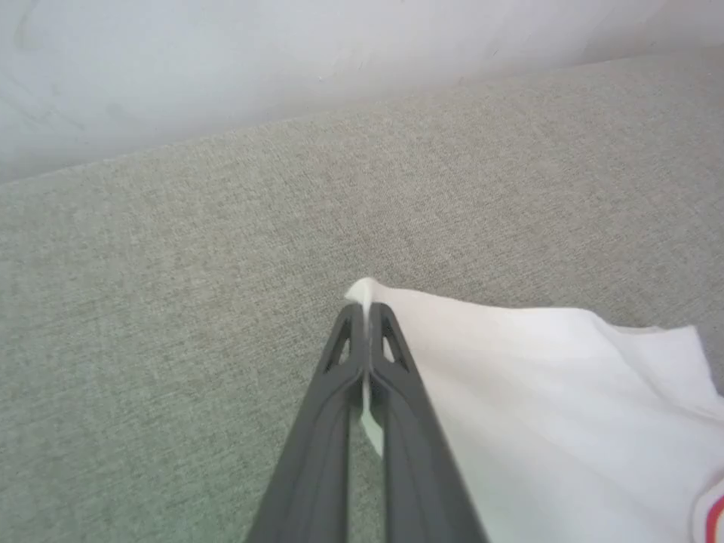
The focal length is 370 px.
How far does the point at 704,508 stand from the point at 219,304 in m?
0.179

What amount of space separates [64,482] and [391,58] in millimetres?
312

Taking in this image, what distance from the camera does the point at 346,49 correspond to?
266 millimetres

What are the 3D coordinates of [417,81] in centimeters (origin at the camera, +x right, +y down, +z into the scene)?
(4.9, -16.7, 32.0)

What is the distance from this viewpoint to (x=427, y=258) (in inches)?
5.97

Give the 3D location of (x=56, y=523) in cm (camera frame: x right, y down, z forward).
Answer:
(-8.8, 7.3, 10.7)

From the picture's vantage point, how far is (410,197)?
6.55 inches

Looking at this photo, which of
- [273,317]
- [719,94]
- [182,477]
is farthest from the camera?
[719,94]

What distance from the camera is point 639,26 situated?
1.170 feet

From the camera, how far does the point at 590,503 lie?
113 millimetres

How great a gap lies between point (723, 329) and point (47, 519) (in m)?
0.253

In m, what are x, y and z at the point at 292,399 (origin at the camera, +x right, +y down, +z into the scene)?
(-0.023, 0.043, 0.126)

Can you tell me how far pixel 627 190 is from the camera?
177 mm

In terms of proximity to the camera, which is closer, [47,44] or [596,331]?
[596,331]

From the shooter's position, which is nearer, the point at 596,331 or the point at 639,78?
the point at 596,331

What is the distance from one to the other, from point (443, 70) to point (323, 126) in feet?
0.626

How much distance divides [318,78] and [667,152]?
0.237 m

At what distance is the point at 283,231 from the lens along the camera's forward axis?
0.509 feet

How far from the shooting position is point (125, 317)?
0.444 ft

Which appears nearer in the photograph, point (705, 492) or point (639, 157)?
point (705, 492)

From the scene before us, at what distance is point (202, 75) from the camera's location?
0.247 m

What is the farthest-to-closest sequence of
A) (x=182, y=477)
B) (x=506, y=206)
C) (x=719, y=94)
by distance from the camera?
(x=719, y=94)
(x=506, y=206)
(x=182, y=477)

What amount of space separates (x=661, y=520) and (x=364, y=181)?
0.540 ft
